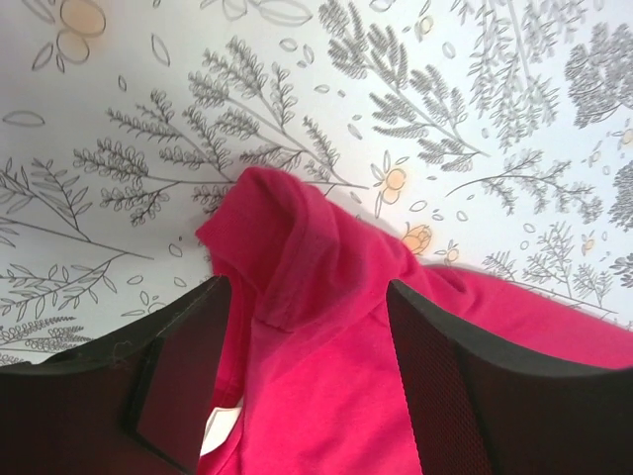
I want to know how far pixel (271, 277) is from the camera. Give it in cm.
16.1 cm from the camera.
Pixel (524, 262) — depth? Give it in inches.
9.6 in.
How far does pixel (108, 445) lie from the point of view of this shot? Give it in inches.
Looks like 2.5 in.
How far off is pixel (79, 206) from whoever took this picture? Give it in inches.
Around 5.7 in.
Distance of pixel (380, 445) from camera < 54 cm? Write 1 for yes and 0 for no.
1
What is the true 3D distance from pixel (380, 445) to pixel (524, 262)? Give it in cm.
Looks like 14.9 cm.
